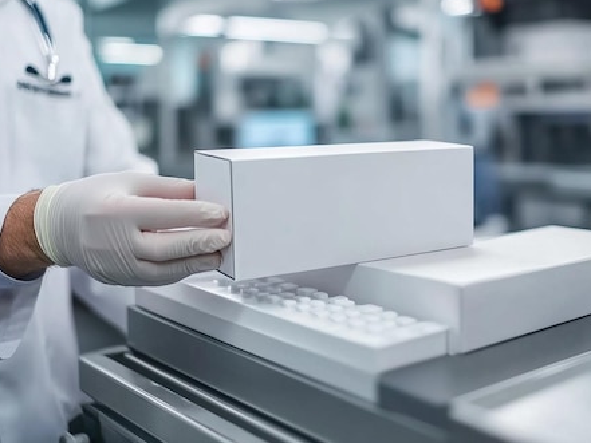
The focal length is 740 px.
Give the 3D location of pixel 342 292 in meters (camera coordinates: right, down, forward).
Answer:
(0.04, 0.07, 0.70)

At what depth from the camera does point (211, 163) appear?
684 millimetres

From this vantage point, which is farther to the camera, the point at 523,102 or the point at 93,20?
the point at 93,20

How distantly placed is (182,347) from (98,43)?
5.64 m

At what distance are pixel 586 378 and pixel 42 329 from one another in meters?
0.83

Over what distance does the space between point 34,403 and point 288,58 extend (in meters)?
5.62

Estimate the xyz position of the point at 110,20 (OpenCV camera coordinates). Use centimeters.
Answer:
(-159, -173, 643)

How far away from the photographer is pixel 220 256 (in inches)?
27.3

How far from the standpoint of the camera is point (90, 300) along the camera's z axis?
1.30m

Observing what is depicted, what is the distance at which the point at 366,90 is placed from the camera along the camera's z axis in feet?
20.3

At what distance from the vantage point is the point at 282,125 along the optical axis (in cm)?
557

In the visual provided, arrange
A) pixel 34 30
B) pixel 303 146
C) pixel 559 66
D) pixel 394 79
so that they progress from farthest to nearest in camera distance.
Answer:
pixel 394 79 → pixel 559 66 → pixel 34 30 → pixel 303 146

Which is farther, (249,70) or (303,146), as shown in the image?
(249,70)

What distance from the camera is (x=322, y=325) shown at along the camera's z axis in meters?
0.59

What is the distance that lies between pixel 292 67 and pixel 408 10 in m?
1.76

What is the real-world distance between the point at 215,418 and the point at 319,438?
120mm

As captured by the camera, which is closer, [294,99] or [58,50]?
[58,50]

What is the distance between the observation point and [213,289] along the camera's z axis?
74 cm

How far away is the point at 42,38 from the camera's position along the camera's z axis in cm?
120

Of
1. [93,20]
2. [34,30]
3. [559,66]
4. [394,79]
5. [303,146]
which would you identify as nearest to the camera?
[303,146]

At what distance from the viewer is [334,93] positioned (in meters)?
6.77

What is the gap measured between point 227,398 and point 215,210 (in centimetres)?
18

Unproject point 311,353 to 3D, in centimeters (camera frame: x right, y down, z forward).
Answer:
(1, 11, 59)
